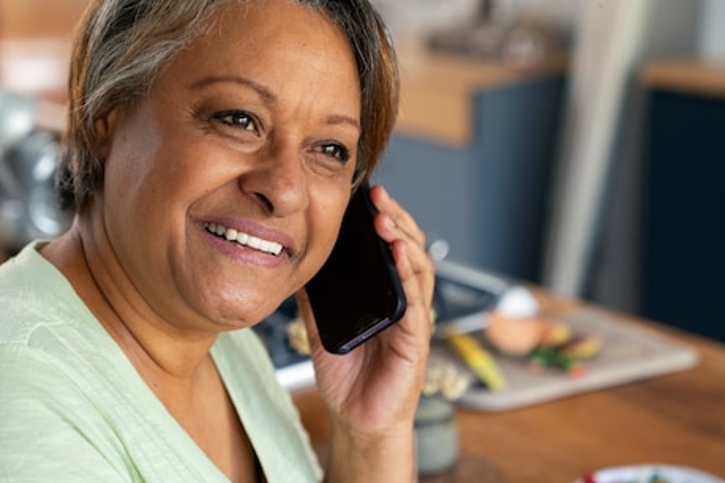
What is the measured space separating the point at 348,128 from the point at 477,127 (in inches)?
99.1

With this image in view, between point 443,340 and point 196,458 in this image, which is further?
point 443,340

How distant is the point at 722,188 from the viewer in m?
3.32

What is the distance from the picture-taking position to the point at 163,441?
0.97 meters

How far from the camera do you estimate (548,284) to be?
380 cm

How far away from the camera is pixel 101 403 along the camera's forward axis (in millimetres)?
933

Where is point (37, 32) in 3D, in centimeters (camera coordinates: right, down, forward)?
(-134, -86, 527)

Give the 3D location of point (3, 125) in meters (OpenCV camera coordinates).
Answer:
(-0.57, -0.19, 2.04)

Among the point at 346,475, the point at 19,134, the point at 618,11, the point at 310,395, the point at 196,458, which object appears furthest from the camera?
the point at 618,11

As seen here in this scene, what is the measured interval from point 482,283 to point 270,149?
105cm

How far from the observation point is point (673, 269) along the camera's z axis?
3518mm

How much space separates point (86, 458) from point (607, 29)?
9.40 ft

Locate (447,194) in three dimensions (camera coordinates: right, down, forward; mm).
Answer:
(240, -131, 3637)

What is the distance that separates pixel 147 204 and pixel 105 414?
0.17 metres

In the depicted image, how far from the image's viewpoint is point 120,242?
3.34 feet

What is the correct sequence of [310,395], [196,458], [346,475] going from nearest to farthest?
[196,458] → [346,475] → [310,395]

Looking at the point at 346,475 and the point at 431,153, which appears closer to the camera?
the point at 346,475

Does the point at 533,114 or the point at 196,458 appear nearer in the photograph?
the point at 196,458

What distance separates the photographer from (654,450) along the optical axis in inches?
61.0

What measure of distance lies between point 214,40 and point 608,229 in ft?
9.68

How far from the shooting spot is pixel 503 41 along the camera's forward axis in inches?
145

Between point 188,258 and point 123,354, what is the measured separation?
0.09 m

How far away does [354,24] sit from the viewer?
107 cm
